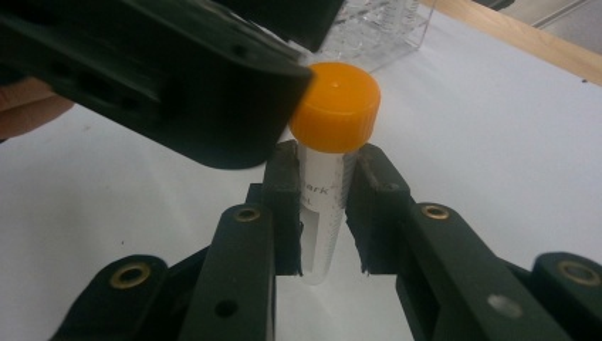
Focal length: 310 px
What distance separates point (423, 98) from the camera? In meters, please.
0.273 m

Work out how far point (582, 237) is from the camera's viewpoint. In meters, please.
0.194 m

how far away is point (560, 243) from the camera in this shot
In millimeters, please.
191 mm

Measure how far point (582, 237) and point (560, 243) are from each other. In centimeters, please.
1.7 cm

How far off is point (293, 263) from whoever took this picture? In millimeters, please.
81 mm

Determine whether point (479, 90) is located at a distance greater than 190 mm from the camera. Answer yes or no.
yes

